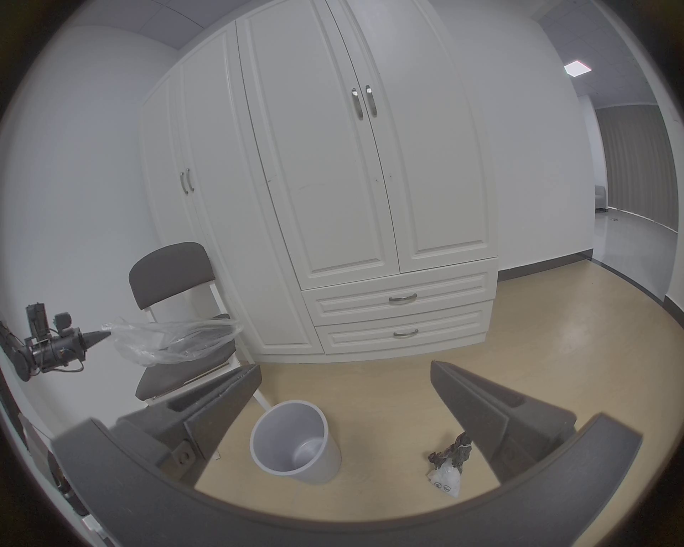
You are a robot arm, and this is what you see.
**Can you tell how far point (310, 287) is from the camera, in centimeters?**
It's roughly 74.0 centimeters from the lens.

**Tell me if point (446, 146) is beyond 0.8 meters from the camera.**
No

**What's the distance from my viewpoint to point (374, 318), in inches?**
Roughly 29.6 inches from the viewpoint.

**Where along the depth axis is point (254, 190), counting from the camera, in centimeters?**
Around 61.5 centimeters.

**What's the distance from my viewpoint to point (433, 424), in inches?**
Close to 19.4 inches.

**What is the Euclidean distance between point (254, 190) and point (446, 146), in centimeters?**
I'd say 68.5 centimeters.

